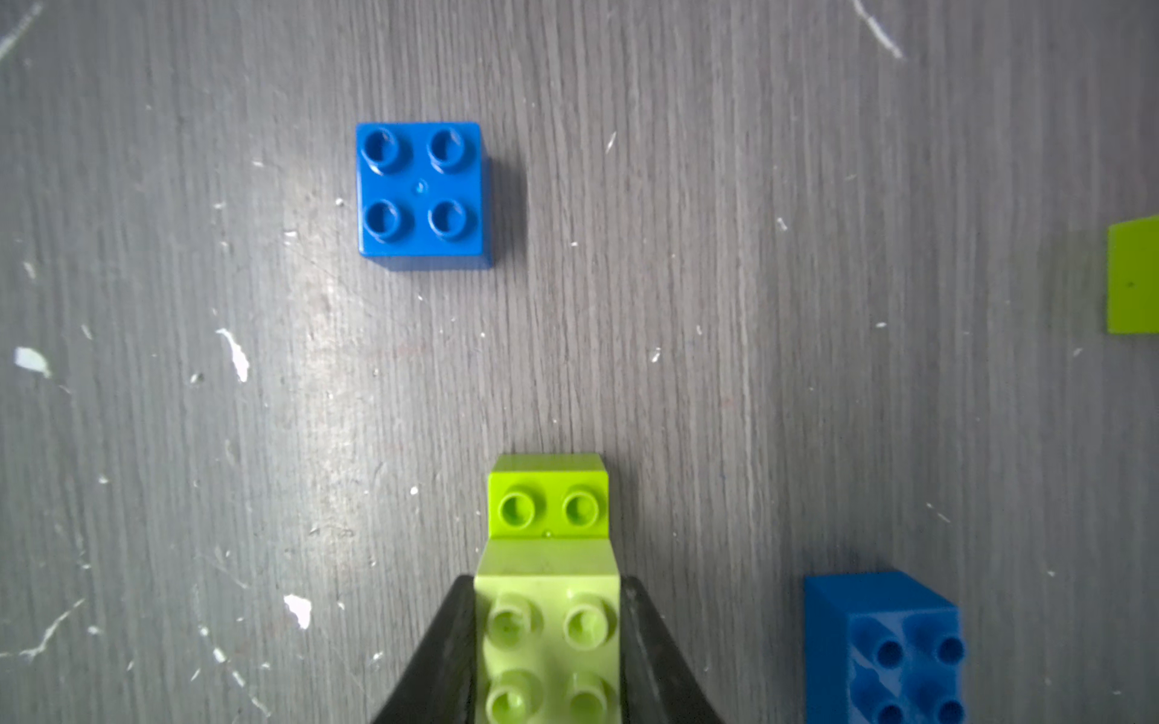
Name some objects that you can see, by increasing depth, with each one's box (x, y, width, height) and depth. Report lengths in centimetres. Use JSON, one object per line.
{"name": "blue toy block", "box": [356, 123, 136, 147], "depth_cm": 10.3}
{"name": "blue toy block", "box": [805, 571, 161, 153], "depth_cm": 10.9}

